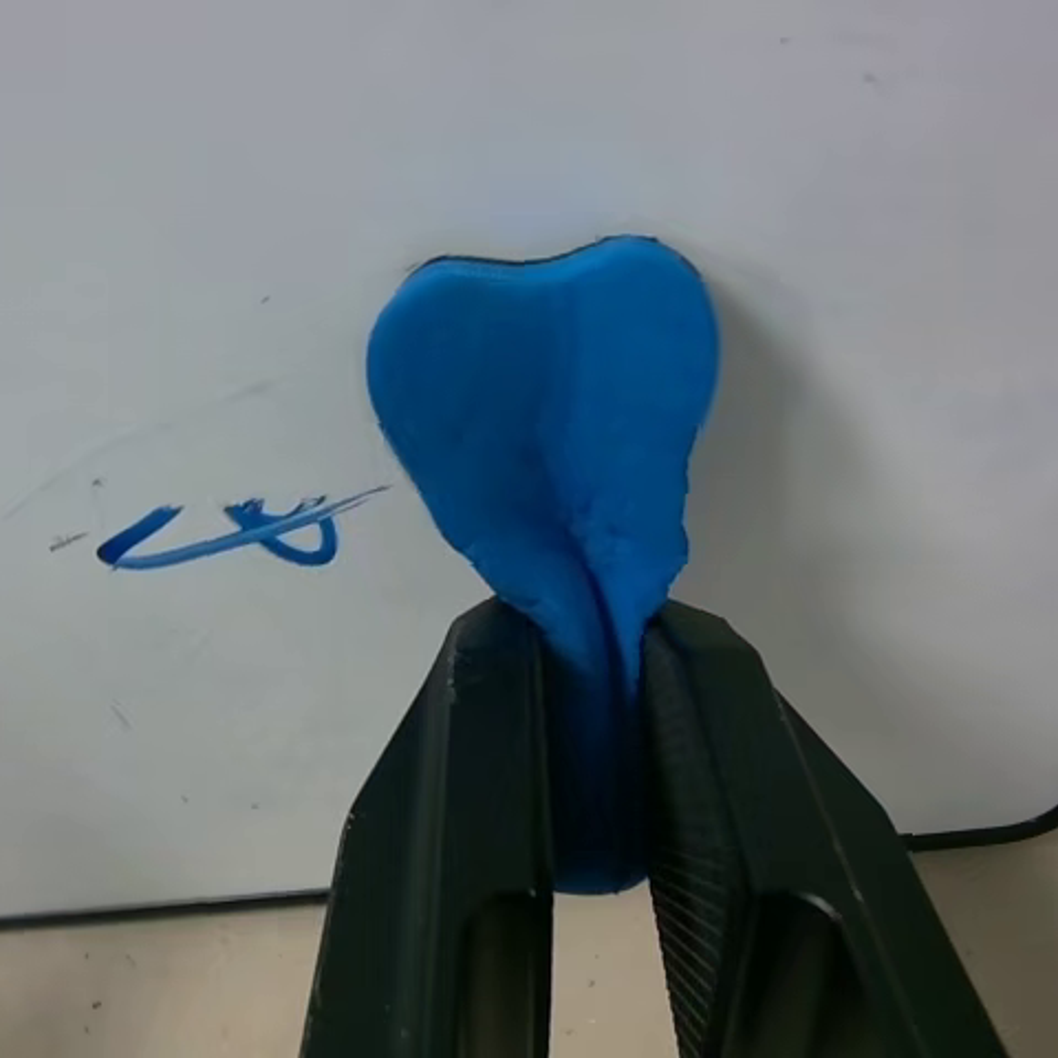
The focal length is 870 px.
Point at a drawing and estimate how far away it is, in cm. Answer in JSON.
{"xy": [256, 527], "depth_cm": 12.1}
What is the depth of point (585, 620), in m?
0.085
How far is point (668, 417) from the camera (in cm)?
8.9
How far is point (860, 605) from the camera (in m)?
0.121
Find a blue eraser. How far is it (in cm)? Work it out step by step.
Location: (541, 386)
Endpoints: (531, 263), (607, 889)
Apparent size = √((607 − 531)² + (889 − 263)²) = 631 px
Actual size ≈ 6.3 cm
Depth = focal length × actual size ÷ apparent size = 870 × 6.3 ÷ 631 = 8.7 cm
